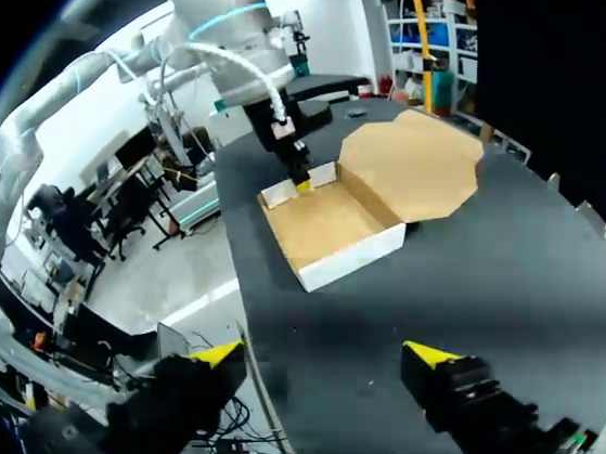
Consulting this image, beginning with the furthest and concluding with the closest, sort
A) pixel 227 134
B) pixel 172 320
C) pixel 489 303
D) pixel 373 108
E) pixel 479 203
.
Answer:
1. pixel 227 134
2. pixel 172 320
3. pixel 373 108
4. pixel 479 203
5. pixel 489 303

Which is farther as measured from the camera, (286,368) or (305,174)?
(305,174)

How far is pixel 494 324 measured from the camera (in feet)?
0.570

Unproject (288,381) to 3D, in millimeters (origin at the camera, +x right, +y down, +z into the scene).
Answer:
(-18, 163, 201)

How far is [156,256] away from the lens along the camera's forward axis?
1.768m

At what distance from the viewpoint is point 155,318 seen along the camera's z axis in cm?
127.2

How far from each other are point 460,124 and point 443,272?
2.652 m

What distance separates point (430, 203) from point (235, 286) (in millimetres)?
1235

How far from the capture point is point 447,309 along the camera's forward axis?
0.209m

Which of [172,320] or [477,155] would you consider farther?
[172,320]

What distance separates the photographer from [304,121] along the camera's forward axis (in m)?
0.304

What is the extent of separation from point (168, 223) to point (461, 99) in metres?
3.699

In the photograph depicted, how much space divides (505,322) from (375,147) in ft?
1.090

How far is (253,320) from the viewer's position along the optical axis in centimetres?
26.6

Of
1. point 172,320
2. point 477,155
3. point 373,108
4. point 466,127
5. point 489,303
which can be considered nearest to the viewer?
point 489,303

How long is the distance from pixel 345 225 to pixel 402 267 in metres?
0.108

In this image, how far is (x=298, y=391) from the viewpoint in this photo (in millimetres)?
190

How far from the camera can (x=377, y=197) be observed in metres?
0.311

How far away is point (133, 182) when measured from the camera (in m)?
2.080

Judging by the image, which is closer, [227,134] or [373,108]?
[373,108]

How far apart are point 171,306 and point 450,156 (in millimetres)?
1650

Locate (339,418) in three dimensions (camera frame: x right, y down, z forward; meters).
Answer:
(0.033, 0.184, 0.160)

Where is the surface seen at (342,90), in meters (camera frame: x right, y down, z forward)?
(0.240, -0.940, 1.330)
